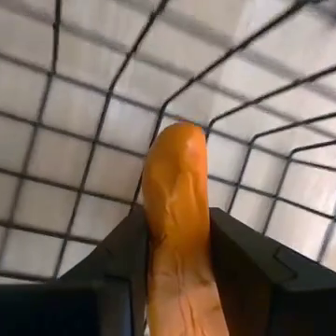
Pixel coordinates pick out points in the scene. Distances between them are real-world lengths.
As the crow flies, point (176,181) to point (297,236) is fifteen centimetres.
As the crow flies, point (126,195) to the slim orange pepper at pixel (176,200) is eight centimetres.
As the crow flies, point (145,174) to point (188,110) is nine centimetres.
As the crow flies, point (192,88) to point (62,110) is seven centimetres.
In camera coordinates, point (188,110) has a depth of seventeen centimetres.
Relative to the camera, the slim orange pepper at pixel (176,200) sits at a depth of nine centimetres.
The z-distance from the camera to point (126,195) is sixteen centimetres.
Point (297,236) is at a depth of twenty centimetres.
